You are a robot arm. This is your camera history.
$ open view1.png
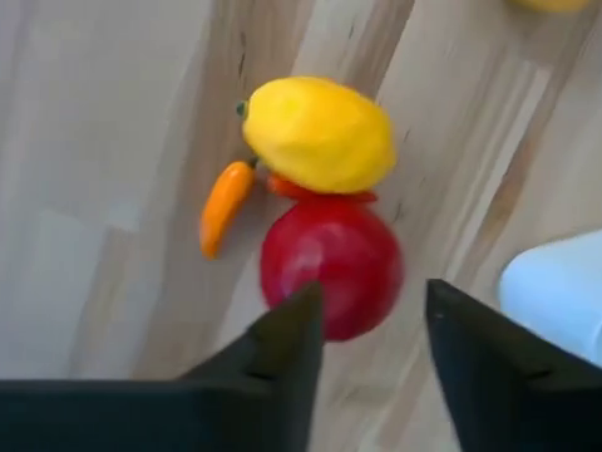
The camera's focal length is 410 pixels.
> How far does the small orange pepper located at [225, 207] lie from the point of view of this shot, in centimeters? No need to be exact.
Depth: 20 cm.
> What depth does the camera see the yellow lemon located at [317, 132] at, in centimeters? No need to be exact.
16 cm or so.
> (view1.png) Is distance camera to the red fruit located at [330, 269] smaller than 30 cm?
yes
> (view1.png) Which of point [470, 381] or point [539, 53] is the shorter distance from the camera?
Point [470, 381] is closest.
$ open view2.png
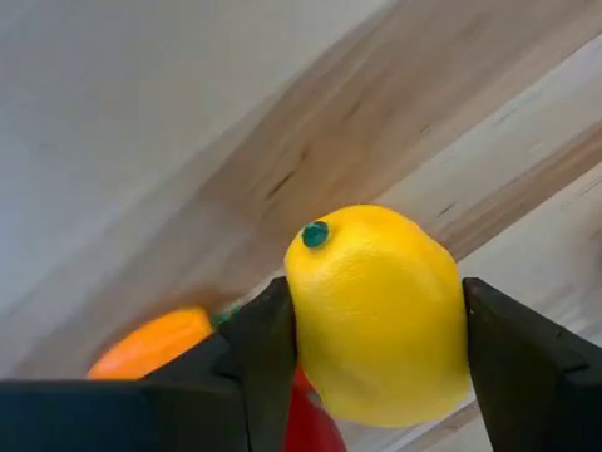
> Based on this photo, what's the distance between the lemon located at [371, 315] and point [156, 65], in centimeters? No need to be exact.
Close to 7 cm.
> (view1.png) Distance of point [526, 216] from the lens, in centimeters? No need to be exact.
It's roughly 23 cm from the lens.
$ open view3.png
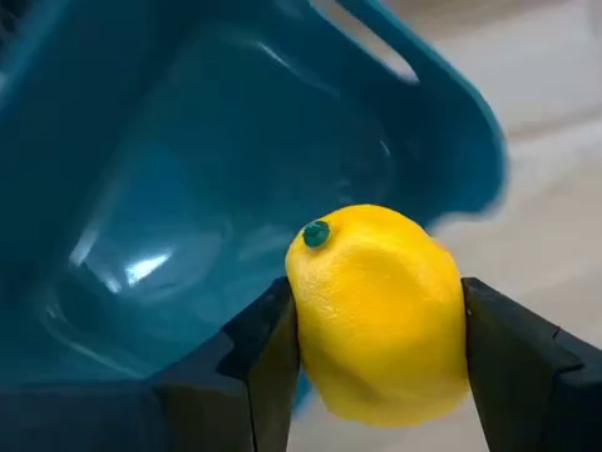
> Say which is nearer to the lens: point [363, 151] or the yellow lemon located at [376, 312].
Looks like the yellow lemon located at [376, 312].
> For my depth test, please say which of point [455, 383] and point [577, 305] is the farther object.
I think point [577, 305].
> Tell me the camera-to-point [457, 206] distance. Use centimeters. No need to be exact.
Approximately 16 cm.
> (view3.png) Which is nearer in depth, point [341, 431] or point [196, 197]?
That's point [196, 197].
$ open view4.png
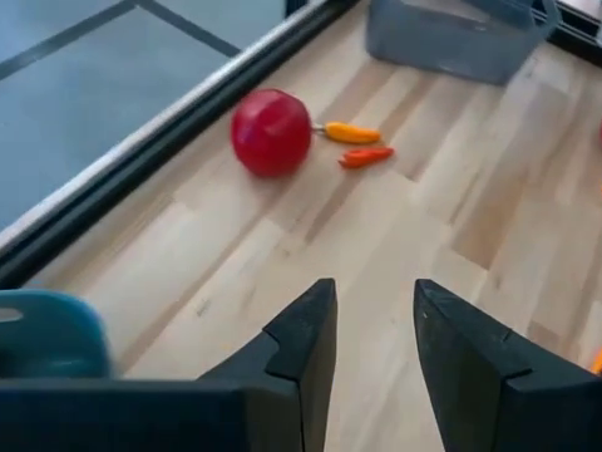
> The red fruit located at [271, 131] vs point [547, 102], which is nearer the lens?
It's the red fruit located at [271, 131].
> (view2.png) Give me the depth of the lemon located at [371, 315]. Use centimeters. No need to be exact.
Depth: 9 cm.
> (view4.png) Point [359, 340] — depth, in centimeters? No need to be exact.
Approximately 29 cm.
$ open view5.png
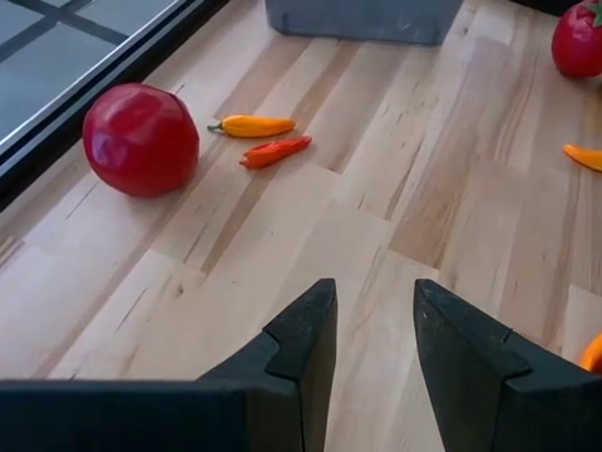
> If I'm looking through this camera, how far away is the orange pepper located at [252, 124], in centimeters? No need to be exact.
Close to 31 cm.
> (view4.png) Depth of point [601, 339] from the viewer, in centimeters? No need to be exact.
About 30 cm.
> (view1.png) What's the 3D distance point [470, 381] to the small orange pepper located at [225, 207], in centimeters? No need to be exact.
Close to 15 cm.
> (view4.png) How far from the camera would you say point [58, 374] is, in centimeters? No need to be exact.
The camera is 26 cm from point [58, 374].
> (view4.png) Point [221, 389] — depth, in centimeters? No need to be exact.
4 cm.
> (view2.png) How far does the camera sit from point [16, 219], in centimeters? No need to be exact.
I'd estimate 11 cm.
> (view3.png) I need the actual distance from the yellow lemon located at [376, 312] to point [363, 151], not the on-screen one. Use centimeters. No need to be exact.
Close to 13 cm.
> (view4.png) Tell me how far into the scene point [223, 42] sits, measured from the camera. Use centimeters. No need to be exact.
Around 180 cm.
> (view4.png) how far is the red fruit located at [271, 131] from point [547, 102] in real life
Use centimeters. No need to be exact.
Roughly 34 cm in a straight line.
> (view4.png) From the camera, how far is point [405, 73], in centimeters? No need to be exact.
Roughly 44 cm from the viewpoint.
